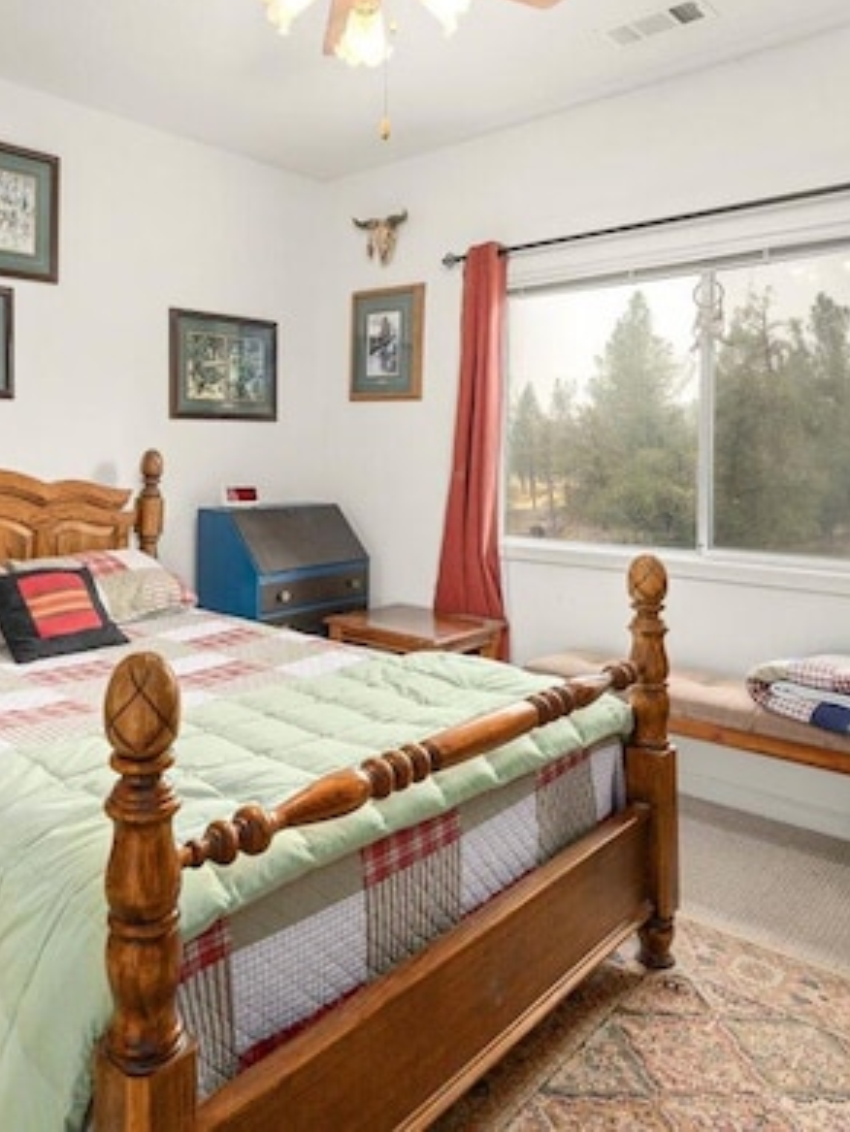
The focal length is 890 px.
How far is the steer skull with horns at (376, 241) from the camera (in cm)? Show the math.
Opposite edges: (350, 222), (406, 222)
Real size ≈ 27.7 cm
Size in the image = 406 - 350 = 56 px
Distance from the camera = focal length * real size / size in the image = 890 * 27.7 / 56 = 440.2 cm
